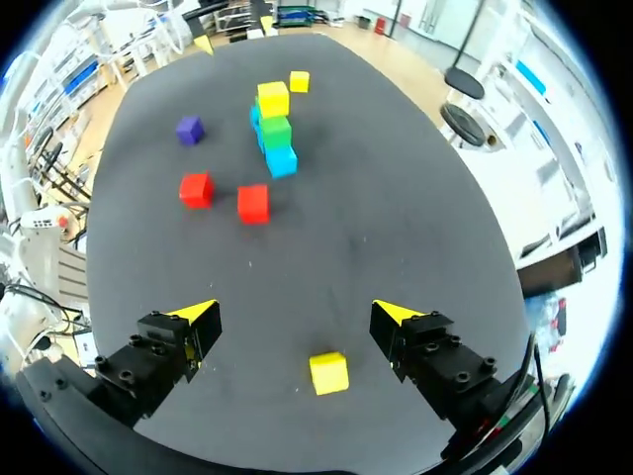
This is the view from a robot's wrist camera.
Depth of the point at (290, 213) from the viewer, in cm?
about 23 cm

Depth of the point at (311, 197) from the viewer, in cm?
about 24 cm

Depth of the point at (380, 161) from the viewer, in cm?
about 27 cm

